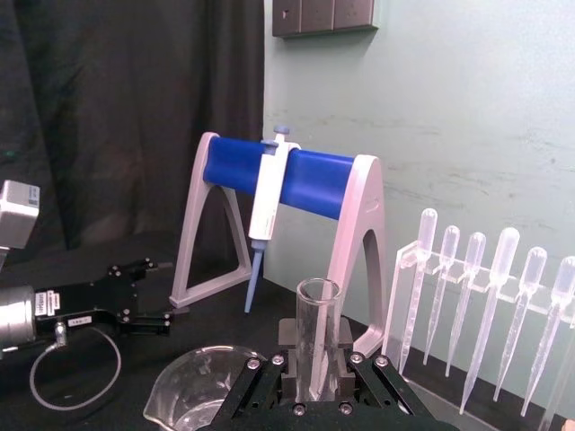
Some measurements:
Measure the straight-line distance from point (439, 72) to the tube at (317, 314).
681 mm.

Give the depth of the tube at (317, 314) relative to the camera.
138 mm.

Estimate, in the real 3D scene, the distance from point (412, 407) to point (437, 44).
714 mm.

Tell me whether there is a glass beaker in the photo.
Yes, there is a clear glass beaker on the dark surface.

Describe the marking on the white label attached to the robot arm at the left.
Black barcode-like lines

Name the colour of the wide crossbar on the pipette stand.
The crossbar is blue.

